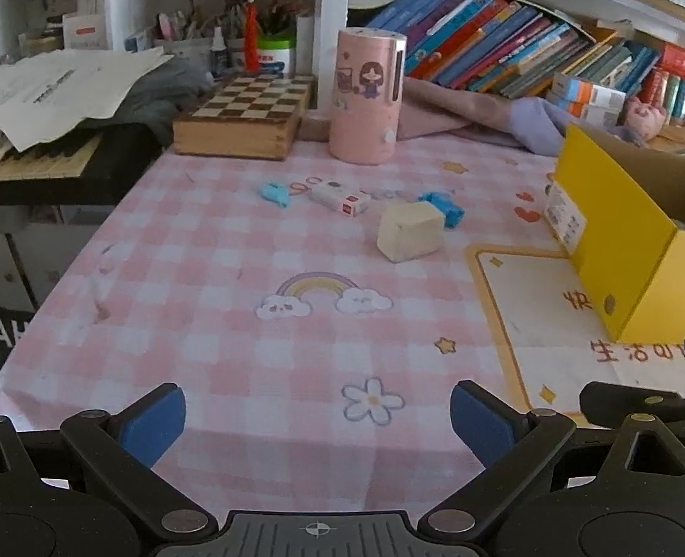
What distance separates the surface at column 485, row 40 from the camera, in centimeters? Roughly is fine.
Approximately 71 centimeters

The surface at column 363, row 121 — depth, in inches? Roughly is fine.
Approximately 21 inches

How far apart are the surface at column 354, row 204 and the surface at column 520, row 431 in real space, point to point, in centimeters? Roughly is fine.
Approximately 37 centimeters

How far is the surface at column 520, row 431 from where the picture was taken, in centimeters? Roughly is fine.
Approximately 10 centimeters

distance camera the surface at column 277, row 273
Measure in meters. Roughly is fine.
Approximately 0.38 meters

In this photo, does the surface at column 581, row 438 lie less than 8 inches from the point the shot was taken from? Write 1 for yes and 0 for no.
1

